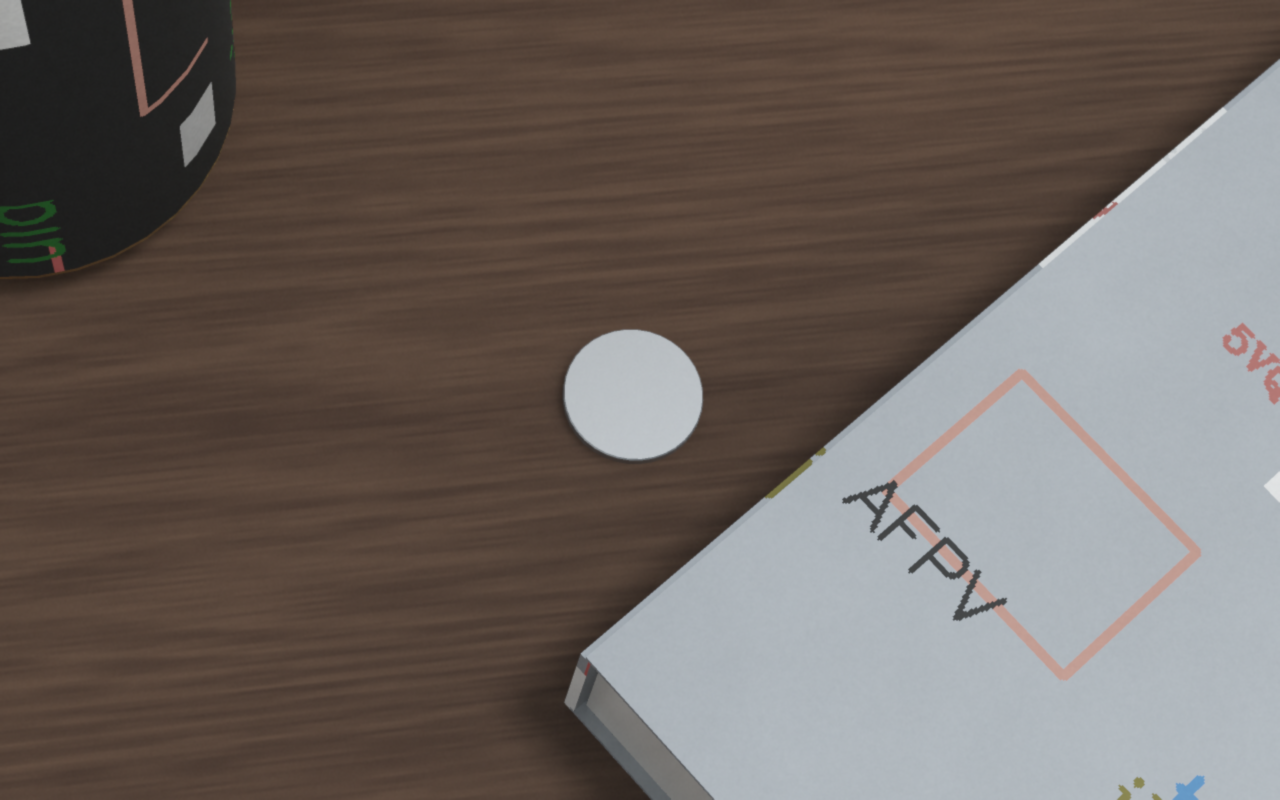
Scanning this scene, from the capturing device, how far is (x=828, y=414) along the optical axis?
0.40m

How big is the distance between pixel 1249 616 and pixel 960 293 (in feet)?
0.24

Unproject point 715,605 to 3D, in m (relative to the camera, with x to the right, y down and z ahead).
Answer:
(0.010, 0.028, 0.354)

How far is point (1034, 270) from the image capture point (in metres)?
0.38

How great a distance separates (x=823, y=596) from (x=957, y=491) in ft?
0.08

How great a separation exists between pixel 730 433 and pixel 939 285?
0.04 metres

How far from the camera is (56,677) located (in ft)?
1.21

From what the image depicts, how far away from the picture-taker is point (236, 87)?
405 mm

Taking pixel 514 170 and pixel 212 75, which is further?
pixel 514 170

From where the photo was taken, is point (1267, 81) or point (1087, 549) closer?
point (1087, 549)

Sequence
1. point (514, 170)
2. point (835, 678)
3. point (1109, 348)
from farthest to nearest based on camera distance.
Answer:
point (514, 170) → point (1109, 348) → point (835, 678)

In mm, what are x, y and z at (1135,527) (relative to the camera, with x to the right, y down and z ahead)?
(71, 18, 365)

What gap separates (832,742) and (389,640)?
70 mm

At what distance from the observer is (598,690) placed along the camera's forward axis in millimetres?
364

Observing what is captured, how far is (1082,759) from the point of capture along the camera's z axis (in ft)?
1.16

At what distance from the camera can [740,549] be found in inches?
14.07

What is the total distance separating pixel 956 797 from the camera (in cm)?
34.8
